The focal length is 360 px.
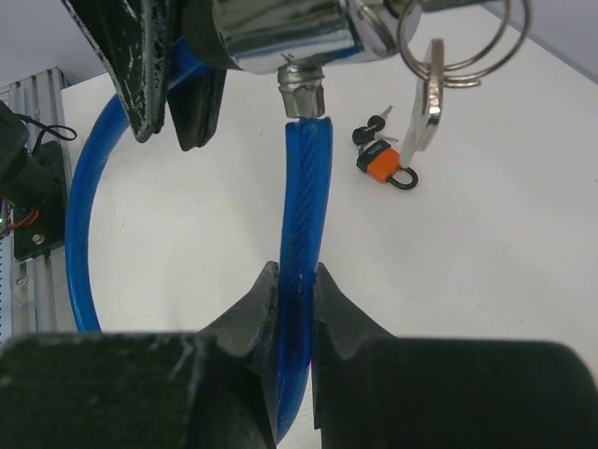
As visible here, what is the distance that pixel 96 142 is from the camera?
17.1cm

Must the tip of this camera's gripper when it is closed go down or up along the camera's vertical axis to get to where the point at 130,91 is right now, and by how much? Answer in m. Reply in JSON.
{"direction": "up", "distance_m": 0.063}

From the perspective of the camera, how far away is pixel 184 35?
0.108m

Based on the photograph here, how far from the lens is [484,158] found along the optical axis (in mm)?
444

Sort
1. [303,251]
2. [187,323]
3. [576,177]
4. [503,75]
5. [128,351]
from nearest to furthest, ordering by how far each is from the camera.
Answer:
[128,351] < [303,251] < [187,323] < [576,177] < [503,75]

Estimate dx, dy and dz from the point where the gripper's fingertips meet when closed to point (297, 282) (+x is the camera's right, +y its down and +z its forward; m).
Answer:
(0.001, 0.000, -0.037)

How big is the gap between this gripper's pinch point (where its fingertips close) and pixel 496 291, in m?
0.294

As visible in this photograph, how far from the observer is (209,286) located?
1.329ft

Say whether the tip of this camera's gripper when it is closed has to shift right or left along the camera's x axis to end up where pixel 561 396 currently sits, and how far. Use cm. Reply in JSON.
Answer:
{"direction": "right", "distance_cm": 2.4}

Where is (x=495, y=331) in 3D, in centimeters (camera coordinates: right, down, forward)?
(18.5, 9.9, 34.2)

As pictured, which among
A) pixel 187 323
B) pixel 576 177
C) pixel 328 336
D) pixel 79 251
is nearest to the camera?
pixel 328 336

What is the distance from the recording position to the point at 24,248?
457mm

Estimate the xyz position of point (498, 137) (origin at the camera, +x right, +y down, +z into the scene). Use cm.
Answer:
(25.1, -11.4, 45.7)

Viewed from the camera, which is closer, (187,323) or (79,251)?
(79,251)

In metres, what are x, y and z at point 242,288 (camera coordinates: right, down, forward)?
(-0.063, 0.067, 0.399)

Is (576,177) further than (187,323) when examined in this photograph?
Yes

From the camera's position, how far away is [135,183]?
49.7cm

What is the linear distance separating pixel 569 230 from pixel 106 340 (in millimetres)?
463

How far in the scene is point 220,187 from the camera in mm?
474

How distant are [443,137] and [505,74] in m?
0.154

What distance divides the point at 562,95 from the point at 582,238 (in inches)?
8.59

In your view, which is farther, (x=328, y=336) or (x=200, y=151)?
(x=200, y=151)

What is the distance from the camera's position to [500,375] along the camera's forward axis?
0.106 ft

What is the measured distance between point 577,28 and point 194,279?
616 mm

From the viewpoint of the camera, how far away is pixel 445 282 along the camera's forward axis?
0.373m

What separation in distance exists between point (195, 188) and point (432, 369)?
1.557 ft

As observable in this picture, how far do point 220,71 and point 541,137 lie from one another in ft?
1.525
